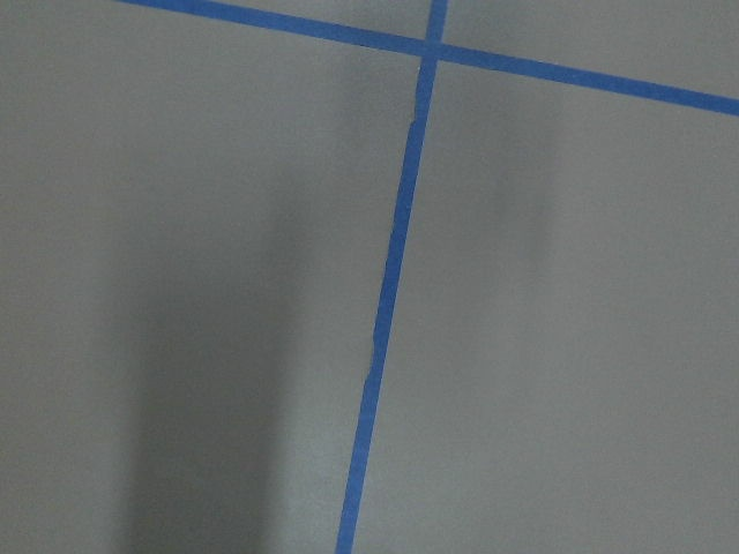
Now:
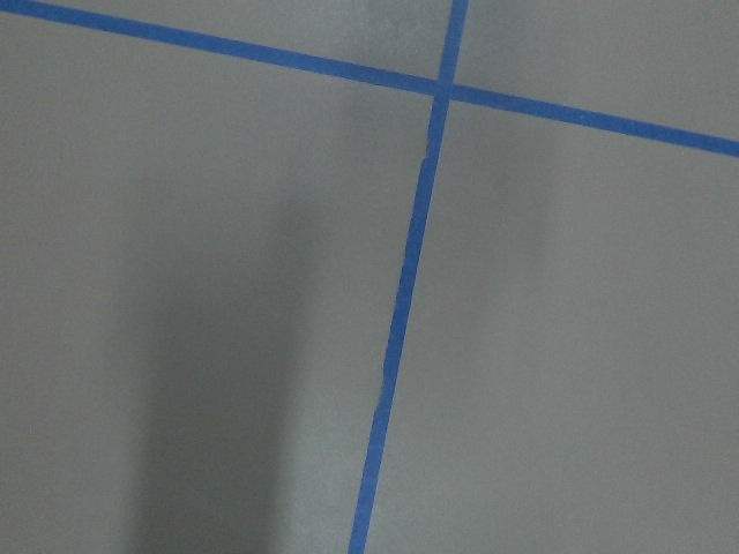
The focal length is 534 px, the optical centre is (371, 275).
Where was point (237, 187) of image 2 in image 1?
[220, 154]
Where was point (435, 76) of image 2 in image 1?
[423, 36]
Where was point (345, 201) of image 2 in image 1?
[331, 166]
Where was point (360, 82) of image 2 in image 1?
[345, 43]
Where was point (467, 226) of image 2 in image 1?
[457, 191]
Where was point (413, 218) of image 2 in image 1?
[402, 183]
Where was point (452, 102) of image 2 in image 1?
[440, 62]
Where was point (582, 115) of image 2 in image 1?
[575, 75]
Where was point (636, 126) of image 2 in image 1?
[631, 85]
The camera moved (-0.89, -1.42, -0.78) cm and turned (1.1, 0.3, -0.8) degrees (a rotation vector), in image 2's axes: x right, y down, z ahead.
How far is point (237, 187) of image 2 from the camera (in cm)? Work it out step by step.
Match in image 1: (220, 154)
Lens distortion: small
Without the rotation = (220, 154) rotated by (-1.1, -0.3, 0.8) degrees = (219, 162)
Disparity in y = 162 - 187 = -25 px
Pixels from centre = 162 - 275 = -113 px
Depth = (focal length * move down - pixels from centre * move ahead) / disparity = (534 * (-1.42) - (-113) * (-0.78)) / (-25) = (-758.28 - 88.14) / (-25) = -846.42 / (-25) = 33.9 cm
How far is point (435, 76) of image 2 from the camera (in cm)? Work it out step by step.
Match in image 1: (423, 36)
Lens distortion: small
Without the rotation = (423, 36) rotated by (-1.1, -0.3, 0.8) degrees = (423, 49)
Disparity in y = 49 - 76 = -27 px
Pixels from centre = 49 - 275 = -226 px
Depth = (focal length * move down - pixels from centre * move ahead) / disparity = (534 * (-1.42) - (-226) * (-0.78)) / (-27) = (-758.28 - 176.28) / (-27) = -934.56 / (-27) = 34.6 cm
